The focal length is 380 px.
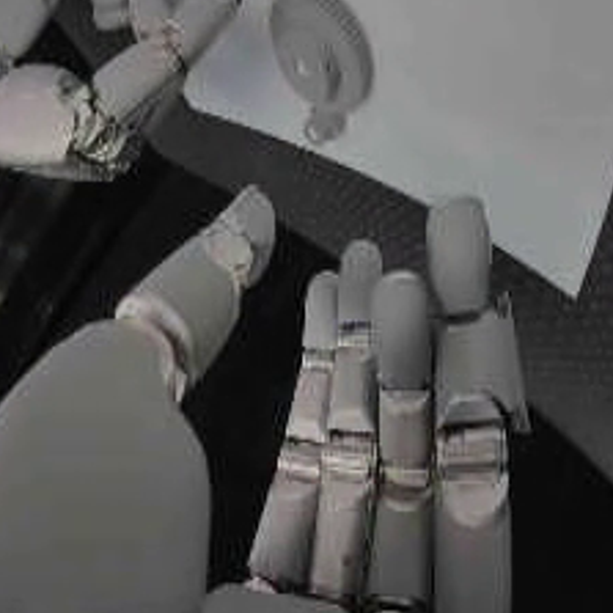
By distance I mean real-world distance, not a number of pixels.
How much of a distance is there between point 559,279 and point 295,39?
16.2 cm

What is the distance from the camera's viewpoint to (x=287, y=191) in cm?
38.0

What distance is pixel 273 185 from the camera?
394 millimetres

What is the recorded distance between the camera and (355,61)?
6.63 inches

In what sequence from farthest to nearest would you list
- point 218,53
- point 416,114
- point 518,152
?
point 218,53 > point 416,114 > point 518,152

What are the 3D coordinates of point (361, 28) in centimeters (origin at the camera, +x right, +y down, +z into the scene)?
(2.9, -10.5, 16.2)

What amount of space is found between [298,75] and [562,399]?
24.4 centimetres

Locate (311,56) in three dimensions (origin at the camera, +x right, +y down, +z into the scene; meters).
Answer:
(0.006, -0.100, 0.174)

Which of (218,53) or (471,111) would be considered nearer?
(471,111)

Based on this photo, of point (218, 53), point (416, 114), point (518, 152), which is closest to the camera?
point (518, 152)

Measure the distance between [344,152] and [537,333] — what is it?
0.16 m

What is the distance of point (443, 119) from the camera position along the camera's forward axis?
0.17 metres

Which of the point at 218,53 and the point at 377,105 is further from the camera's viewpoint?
the point at 218,53

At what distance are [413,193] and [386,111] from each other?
4.8 centimetres

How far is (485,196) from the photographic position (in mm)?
182

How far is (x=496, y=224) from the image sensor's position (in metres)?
0.19

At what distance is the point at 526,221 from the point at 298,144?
0.589 feet

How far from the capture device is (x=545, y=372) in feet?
0.78

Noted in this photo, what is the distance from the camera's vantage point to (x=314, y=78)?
18.2 centimetres

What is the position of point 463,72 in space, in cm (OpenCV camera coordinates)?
(6.7, -7.8, 14.2)

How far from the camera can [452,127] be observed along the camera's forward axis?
16.8 centimetres
